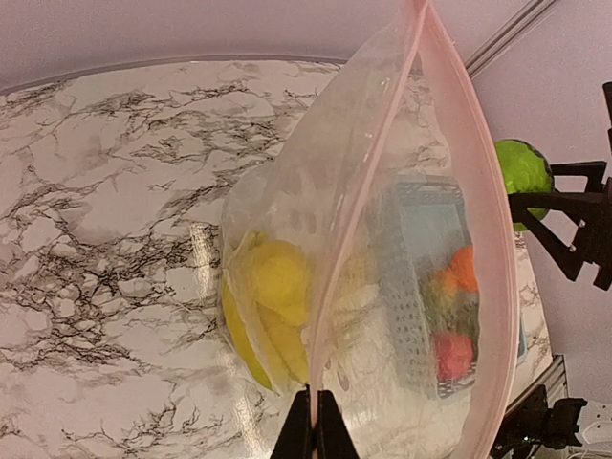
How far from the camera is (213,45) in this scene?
0.45m

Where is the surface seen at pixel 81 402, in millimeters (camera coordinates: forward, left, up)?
(264, 257, -186)

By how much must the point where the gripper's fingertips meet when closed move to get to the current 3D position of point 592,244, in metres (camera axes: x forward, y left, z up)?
(0.068, -0.189, 0.047)

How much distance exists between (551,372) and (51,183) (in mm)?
970

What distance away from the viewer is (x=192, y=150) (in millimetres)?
396

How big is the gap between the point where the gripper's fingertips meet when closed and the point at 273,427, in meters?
0.30

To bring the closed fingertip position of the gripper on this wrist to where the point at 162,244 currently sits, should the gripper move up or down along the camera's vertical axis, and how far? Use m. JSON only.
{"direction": "up", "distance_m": 0.043}

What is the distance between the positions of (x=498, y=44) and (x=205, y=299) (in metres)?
0.78

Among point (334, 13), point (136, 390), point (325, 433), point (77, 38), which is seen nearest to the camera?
point (325, 433)

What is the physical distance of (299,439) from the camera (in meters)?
0.07

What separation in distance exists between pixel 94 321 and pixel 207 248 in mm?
163

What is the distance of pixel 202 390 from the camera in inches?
12.58

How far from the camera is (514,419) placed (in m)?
0.45

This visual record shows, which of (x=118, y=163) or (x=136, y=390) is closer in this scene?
(x=136, y=390)

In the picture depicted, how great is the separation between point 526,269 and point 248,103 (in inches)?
24.77

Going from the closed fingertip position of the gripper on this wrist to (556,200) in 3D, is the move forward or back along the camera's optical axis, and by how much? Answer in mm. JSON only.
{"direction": "forward", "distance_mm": 82}

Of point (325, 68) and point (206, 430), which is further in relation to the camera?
point (325, 68)

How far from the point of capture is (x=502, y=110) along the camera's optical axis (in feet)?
2.06

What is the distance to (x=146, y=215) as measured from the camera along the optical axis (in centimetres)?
35.3

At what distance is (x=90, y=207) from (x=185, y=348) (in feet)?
0.67

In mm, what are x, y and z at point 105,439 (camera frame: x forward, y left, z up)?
(261, 231, -228)

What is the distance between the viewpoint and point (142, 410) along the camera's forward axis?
28.8cm

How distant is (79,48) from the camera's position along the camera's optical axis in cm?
33.9

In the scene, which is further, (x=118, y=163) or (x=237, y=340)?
(x=118, y=163)

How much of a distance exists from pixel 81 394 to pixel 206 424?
148 millimetres

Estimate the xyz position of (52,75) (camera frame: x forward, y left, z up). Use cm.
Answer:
(35.2, 41.1, 25.4)

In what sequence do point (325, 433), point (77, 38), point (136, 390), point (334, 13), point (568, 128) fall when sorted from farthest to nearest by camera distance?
point (568, 128), point (334, 13), point (77, 38), point (136, 390), point (325, 433)
